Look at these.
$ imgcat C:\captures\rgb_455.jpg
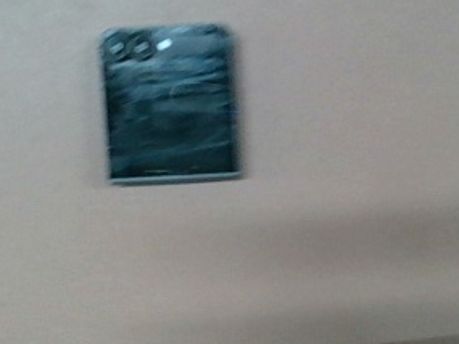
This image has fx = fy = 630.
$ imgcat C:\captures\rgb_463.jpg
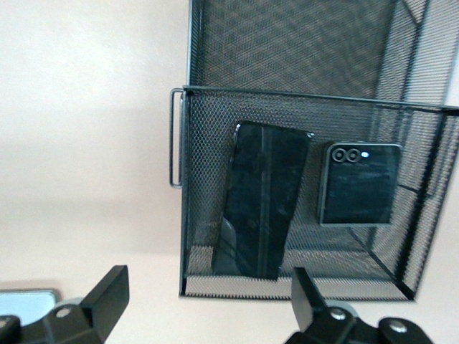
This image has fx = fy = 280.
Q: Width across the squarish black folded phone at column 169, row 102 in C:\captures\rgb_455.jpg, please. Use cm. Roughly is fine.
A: 7 cm
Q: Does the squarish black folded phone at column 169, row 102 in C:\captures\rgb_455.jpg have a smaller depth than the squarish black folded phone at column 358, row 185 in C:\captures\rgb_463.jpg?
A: no
